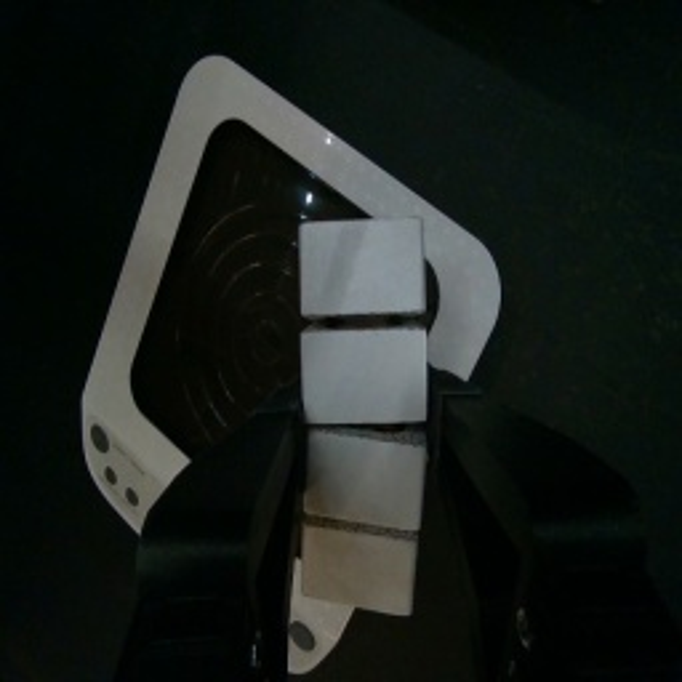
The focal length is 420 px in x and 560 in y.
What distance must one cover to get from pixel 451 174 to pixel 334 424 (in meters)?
0.117

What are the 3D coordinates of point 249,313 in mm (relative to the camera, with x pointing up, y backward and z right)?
(9, -199, -45)

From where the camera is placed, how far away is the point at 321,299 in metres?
0.114

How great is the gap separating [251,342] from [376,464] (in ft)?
0.342

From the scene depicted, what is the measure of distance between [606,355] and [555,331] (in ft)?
0.072

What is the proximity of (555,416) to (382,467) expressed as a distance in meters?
0.113

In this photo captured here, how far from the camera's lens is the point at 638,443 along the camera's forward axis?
0.585ft

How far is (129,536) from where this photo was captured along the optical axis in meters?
0.249

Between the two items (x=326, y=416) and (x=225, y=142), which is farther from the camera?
(x=225, y=142)

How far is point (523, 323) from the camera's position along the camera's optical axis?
0.188m

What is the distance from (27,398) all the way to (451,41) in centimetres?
29.0

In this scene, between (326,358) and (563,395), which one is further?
(563,395)

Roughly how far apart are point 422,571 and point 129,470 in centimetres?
16.0

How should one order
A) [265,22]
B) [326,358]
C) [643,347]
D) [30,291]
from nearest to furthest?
[326,358] → [643,347] → [265,22] → [30,291]

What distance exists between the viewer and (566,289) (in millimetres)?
183

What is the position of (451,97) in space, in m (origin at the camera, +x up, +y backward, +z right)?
(0.082, -0.188, 0.049)

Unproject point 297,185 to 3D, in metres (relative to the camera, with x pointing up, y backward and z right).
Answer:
(0.051, -0.185, -0.020)

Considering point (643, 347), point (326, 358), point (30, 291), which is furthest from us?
point (30, 291)

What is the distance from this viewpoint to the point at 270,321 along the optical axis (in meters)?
0.196

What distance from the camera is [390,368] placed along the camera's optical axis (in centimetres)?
11.2

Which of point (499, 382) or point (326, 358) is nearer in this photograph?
point (326, 358)

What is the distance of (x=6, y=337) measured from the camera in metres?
0.264

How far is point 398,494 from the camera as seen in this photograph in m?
0.114
